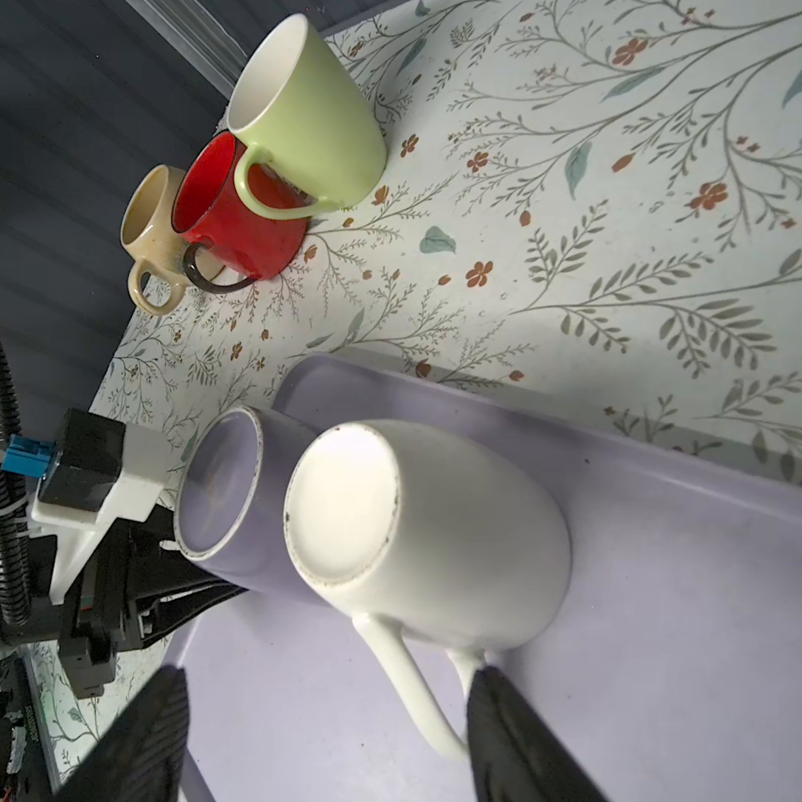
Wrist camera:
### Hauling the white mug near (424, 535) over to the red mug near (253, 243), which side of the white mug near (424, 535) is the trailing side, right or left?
Right

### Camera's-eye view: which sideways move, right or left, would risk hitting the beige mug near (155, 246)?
Left

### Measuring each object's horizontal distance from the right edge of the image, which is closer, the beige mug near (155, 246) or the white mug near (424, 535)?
The white mug

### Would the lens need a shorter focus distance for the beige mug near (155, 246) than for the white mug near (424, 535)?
No

